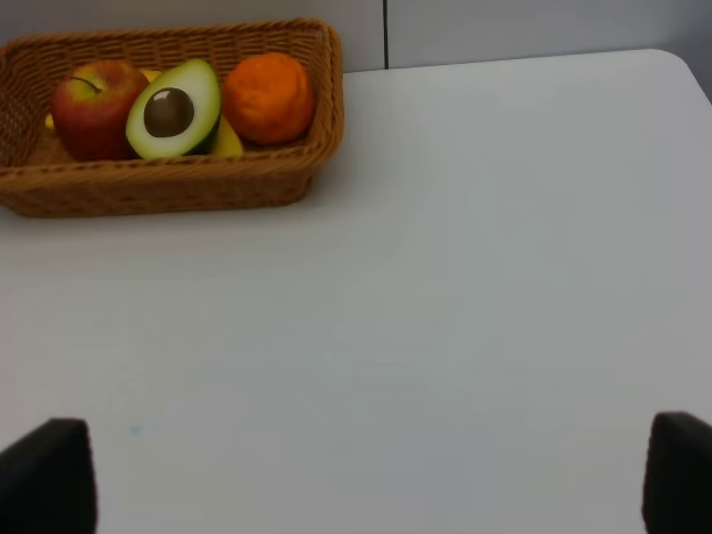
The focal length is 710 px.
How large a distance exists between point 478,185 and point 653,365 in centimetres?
19.6

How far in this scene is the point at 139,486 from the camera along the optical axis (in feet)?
1.33

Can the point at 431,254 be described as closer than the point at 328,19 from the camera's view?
Yes

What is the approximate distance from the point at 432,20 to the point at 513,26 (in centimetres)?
7.7

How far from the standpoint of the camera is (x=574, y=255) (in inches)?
20.26

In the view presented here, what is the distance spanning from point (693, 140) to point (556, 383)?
284mm

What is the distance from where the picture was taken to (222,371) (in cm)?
45.6

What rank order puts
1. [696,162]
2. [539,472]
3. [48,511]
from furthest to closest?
[696,162] → [539,472] → [48,511]

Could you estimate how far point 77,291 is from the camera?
0.51 meters

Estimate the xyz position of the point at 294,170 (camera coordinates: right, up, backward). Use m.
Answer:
(-0.043, 0.068, -0.499)

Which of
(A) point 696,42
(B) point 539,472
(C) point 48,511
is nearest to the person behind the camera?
(C) point 48,511

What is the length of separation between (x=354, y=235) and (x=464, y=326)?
0.378 ft

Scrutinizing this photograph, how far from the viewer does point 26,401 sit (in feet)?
1.46

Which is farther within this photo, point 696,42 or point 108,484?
point 696,42

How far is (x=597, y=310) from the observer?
18.91 inches

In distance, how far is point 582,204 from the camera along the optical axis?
0.55 metres

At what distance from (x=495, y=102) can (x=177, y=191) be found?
0.30 m

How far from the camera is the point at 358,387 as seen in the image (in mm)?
444

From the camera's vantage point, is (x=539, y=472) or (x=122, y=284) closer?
(x=539, y=472)

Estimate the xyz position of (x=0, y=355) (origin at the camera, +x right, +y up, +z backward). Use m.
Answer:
(-0.233, -0.058, -0.470)

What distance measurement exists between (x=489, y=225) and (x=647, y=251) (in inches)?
4.46

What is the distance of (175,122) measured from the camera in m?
0.51

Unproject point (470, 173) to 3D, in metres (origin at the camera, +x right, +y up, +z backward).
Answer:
(0.093, 0.076, -0.579)
